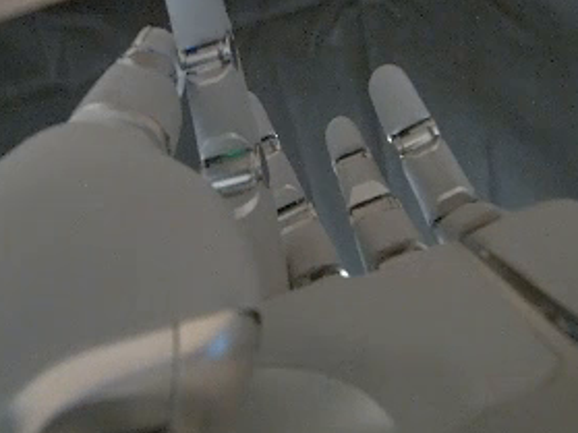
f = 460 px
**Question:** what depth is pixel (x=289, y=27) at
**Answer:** around 50 cm

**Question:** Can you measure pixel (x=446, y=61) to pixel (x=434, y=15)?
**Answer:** around 4 cm

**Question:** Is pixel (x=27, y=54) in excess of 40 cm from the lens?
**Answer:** yes

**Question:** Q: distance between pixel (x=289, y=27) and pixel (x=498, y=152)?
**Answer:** around 26 cm

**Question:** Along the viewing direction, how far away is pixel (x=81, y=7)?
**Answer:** around 56 cm

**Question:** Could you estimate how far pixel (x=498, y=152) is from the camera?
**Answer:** around 50 cm

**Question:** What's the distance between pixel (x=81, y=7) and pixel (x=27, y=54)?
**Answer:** around 11 cm

